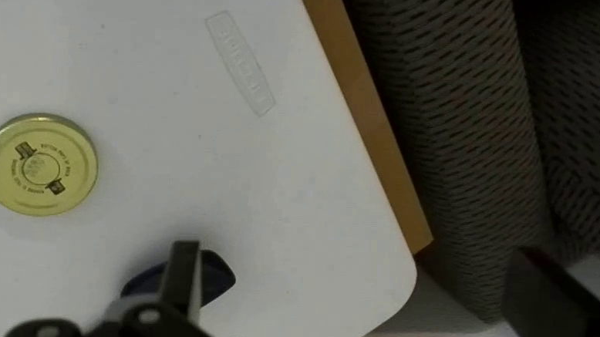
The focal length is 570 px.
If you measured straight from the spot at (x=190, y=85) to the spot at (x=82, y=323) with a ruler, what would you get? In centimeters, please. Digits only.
19.9
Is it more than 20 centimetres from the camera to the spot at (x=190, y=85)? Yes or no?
yes
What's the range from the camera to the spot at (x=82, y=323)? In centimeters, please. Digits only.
41.0
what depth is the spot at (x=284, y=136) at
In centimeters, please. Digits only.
41.3
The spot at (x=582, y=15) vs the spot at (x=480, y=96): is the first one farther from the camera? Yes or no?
yes
